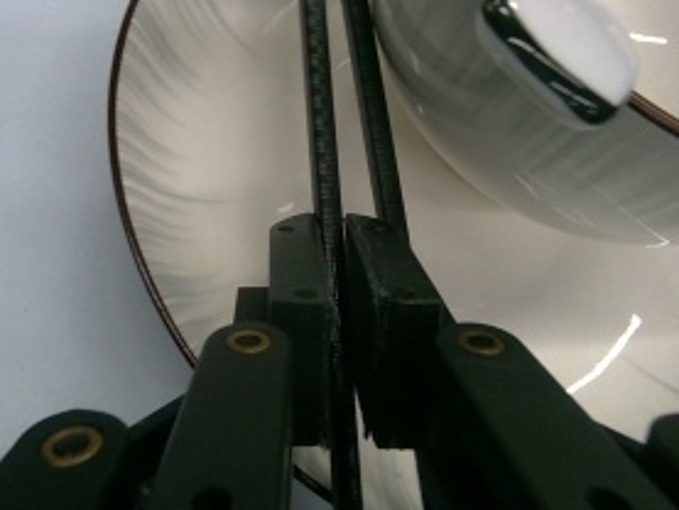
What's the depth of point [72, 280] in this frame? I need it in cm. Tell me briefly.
The camera sees point [72, 280] at a depth of 11.8 centimeters.
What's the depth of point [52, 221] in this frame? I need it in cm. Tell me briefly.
The camera sees point [52, 221] at a depth of 12.0 centimeters.
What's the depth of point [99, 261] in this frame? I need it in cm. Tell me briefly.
The camera sees point [99, 261] at a depth of 12.1 centimeters.
